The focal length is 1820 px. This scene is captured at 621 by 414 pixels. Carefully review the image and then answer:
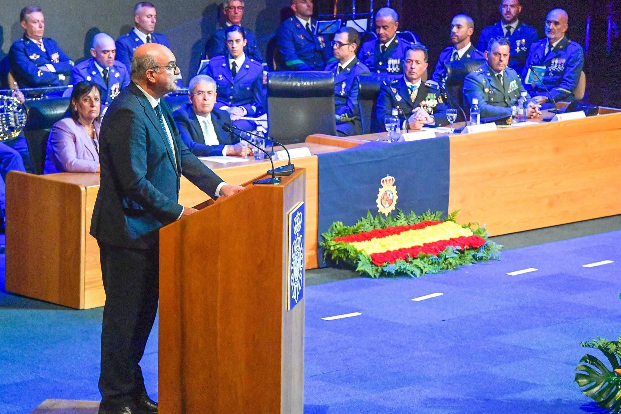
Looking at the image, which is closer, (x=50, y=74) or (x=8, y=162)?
(x=8, y=162)

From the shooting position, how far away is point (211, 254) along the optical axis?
470cm

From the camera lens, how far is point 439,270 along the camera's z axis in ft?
32.2

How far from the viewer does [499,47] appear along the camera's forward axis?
13.0 meters

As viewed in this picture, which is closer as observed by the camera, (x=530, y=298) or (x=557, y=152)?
(x=530, y=298)

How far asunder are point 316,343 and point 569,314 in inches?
56.6

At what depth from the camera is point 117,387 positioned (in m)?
5.18

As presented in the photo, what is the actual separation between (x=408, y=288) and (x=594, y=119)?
3.30 m

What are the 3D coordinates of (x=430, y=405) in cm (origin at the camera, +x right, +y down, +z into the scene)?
(41, 68, 620)

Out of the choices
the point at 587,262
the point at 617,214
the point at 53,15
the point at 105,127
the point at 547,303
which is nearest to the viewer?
the point at 105,127

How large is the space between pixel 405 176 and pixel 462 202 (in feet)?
2.07

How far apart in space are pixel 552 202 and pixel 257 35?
799 cm

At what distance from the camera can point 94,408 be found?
18.5 ft

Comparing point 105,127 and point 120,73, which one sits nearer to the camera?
point 105,127

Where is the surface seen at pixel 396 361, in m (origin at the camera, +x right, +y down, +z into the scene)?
(0.33, 0.60, 7.09)

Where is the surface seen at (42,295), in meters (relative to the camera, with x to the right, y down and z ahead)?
(-1.27, 0.42, 8.62)

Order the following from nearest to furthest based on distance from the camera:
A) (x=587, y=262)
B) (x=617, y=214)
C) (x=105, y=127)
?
(x=105, y=127), (x=587, y=262), (x=617, y=214)

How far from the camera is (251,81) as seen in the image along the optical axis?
49.6 feet

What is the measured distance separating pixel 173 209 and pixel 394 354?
253cm

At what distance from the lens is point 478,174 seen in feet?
36.2

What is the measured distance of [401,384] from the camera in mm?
6587

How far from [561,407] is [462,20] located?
33.4 feet

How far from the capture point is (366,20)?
17889 mm
